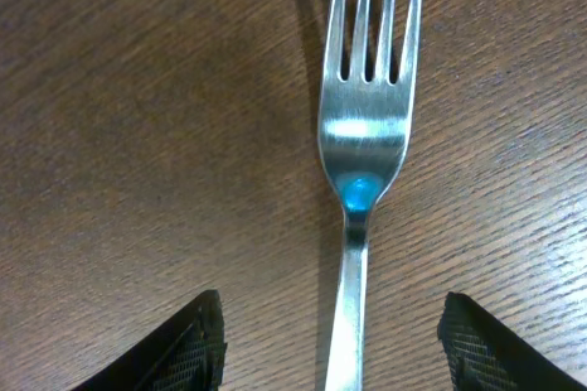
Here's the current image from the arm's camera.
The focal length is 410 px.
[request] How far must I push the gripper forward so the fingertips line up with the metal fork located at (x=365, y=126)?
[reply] 3.7cm more.
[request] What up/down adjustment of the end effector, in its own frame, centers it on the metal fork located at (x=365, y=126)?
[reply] Shift 3.3cm up.
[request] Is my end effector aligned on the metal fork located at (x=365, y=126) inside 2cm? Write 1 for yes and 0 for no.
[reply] 0
